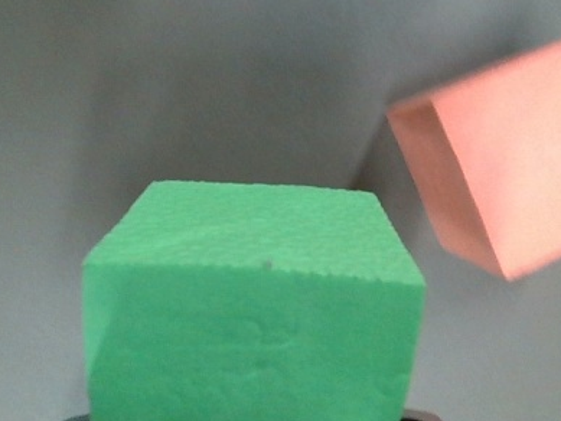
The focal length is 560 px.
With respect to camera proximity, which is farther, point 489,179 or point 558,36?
point 558,36

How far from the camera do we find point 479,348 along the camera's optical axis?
0.781 feet

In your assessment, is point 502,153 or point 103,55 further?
point 103,55

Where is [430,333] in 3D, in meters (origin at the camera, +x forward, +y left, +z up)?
(0.237, -0.063, -0.052)

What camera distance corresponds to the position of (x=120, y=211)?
224 millimetres

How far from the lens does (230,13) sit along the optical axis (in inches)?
8.61

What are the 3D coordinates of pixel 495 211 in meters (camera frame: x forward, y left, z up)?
(0.175, -0.068, 0.000)

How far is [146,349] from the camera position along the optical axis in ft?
0.320

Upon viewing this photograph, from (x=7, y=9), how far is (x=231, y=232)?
163 millimetres

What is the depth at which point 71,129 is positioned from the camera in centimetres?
21.9

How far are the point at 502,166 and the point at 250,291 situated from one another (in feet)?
0.370

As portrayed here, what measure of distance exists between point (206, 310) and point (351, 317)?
2.5cm

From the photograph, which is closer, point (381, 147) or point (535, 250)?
point (535, 250)

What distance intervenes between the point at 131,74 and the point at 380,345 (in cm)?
16.2

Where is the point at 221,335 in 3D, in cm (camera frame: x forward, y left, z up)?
(9.7, 1.0, -2.1)

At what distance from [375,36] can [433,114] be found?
0.063 metres

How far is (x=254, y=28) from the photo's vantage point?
0.721 feet

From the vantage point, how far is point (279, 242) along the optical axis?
0.353 feet

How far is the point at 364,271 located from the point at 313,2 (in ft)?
0.509

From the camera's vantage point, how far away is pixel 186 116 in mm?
222

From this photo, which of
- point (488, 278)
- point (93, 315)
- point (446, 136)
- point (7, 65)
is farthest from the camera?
point (488, 278)

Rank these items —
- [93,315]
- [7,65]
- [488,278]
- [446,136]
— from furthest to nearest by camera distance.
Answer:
[488,278] → [7,65] → [446,136] → [93,315]

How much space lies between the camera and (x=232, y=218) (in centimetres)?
12.1
